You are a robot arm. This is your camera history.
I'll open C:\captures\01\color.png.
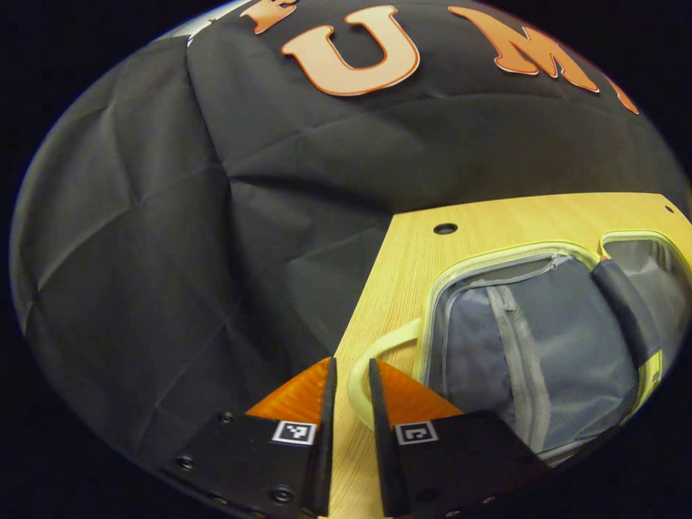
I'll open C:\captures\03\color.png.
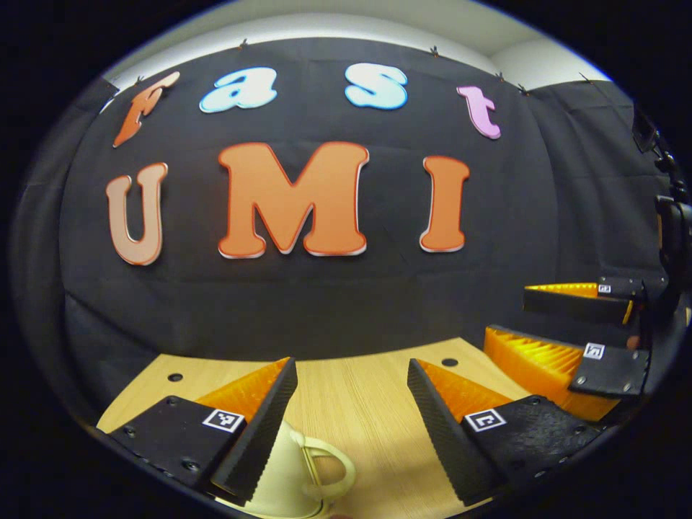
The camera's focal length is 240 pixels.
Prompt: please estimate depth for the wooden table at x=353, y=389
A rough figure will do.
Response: It's 54 centimetres away.

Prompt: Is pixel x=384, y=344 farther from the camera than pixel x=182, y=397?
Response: Yes.

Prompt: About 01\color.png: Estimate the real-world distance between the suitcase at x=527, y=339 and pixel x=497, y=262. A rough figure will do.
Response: Approximately 11 centimetres.

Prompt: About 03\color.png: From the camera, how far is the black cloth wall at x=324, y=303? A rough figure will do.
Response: It's roughly 63 centimetres from the lens.

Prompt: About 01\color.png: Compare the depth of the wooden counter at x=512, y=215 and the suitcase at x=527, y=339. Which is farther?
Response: It would be the wooden counter.

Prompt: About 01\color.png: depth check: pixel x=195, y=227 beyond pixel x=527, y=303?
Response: Yes.

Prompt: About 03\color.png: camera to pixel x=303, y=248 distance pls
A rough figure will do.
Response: Maybe 58 centimetres.

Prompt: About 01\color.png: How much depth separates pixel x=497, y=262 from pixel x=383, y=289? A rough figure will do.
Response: Pixel x=383, y=289 is farther by 11 centimetres.

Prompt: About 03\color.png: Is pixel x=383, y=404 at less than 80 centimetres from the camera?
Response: Yes.

